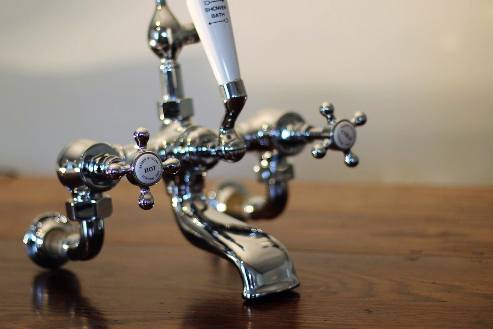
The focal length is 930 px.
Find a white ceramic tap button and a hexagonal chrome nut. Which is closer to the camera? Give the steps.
White ceramic tap button: pixel (148, 169), depth ≈ 67.4 cm
Hexagonal chrome nut: pixel (89, 208), depth ≈ 77.2 cm
Depths: 67.4 < 77.2
Answer: white ceramic tap button
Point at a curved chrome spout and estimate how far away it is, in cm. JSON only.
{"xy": [236, 245], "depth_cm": 75.4}
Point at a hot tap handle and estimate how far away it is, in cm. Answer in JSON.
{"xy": [143, 168], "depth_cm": 67.3}
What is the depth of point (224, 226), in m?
0.78
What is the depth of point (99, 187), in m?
0.76
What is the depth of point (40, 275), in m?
0.85
